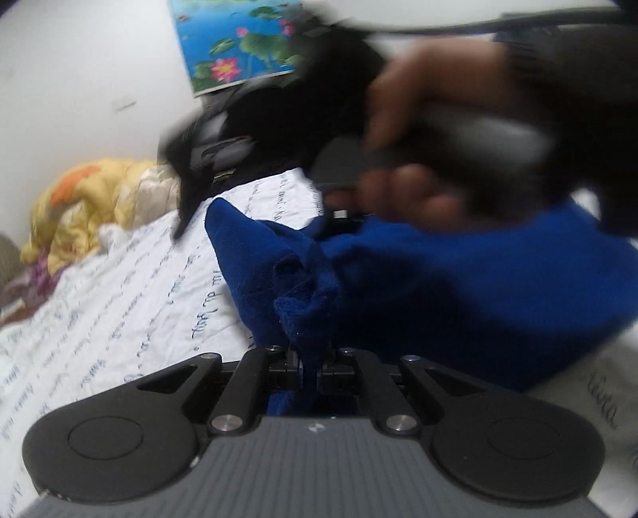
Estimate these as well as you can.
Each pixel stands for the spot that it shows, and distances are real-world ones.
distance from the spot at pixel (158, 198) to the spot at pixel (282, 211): 45.0 cm
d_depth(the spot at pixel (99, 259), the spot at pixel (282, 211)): 7.6 cm
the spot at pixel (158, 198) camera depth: 71.4 cm
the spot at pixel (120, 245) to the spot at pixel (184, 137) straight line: 55.5 cm
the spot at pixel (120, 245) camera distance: 54.1 cm
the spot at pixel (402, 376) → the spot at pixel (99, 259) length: 70.0 cm
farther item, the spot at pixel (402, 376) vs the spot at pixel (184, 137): the spot at pixel (184, 137)
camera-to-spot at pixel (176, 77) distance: 168.4 cm
